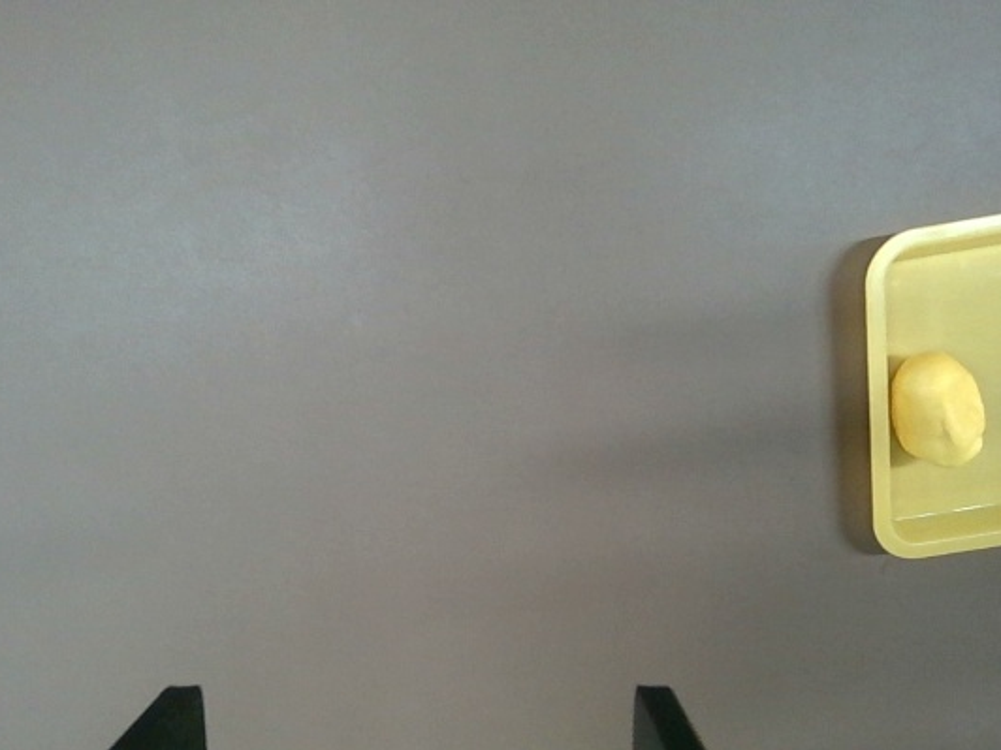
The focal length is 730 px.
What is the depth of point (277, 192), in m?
0.557
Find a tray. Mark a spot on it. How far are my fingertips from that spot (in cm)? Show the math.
Where the fingertips would meet: pixel (421, 734), depth ≈ 16.4 cm
Tray: pixel (969, 290), depth ≈ 56.6 cm
Forward = object depth - fingertip depth = 56.6 - 16.4 = 40.2 cm
Right of the fingertips ≈ 40.4 cm
Down from the fingertips ≈ -19.5 cm
Distance = sqrt(forward^2 + right^2 + down^2) = sqrt(40.2^2 + 40.4^2 + (-19.5)^2) = 60.2 cm
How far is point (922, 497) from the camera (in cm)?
60.6
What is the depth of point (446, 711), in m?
0.658
